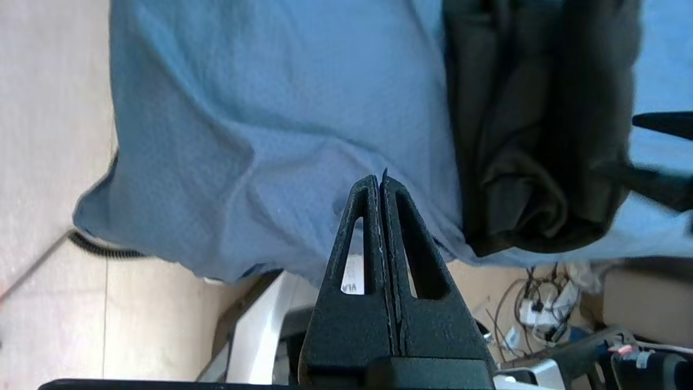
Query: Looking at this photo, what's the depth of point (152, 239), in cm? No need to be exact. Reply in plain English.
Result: It's 33 cm away.
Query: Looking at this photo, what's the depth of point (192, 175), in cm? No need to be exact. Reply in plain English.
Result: It's 30 cm away.
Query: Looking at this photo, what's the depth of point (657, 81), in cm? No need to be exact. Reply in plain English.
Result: It's 55 cm away.
